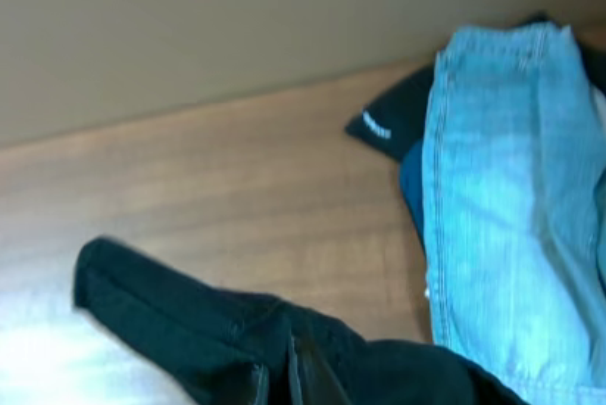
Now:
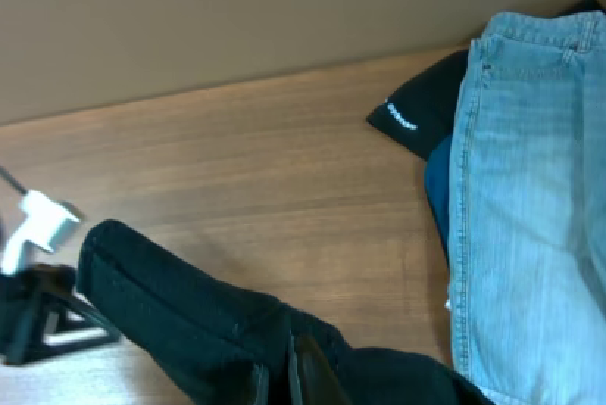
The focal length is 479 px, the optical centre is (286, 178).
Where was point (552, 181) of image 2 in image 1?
[515, 175]
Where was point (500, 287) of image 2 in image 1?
[473, 272]
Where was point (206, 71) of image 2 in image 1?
[192, 92]
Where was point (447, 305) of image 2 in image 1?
[426, 293]
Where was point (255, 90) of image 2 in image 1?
[239, 108]
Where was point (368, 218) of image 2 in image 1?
[349, 219]
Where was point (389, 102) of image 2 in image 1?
[364, 112]
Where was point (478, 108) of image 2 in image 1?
[446, 113]
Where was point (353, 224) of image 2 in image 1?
[336, 225]
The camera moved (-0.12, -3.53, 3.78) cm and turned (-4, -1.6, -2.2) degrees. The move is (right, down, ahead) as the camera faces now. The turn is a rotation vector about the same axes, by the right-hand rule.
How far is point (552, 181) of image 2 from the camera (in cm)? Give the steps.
Match in image 1: (515, 175)
Lens distortion: small
Without the rotation = (515, 175) rotated by (4, 1.6, 2.2) degrees = (533, 150)
Shift in y = 150 − 181 = -31 px
Pixels from centre = 150 − 178 = -28 px
Depth = (focal length × move down − pixels from centre × move ahead) / shift = (479 × (-3.53) − (-28) × 3.78) / (-31) = (-1690.87 − (-105.84)) / (-31) = -1585.03 / (-31) = 51.1 cm
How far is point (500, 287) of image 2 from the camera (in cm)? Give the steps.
Match in image 1: (473, 272)
Lens distortion: small
Without the rotation = (473, 272) rotated by (4, 1.6, 2.2) degrees = (483, 246)
Shift in y = 246 − 287 = -41 px
Pixels from centre = 246 − 178 = 68 px
Depth = (focal length × move down − pixels from centre × move ahead) / shift = (479 × (-3.53) − 68 × 3.78) / (-41) = (-1690.87 − 257.04) / (-41) = -1947.91 / (-41) = 47.5 cm
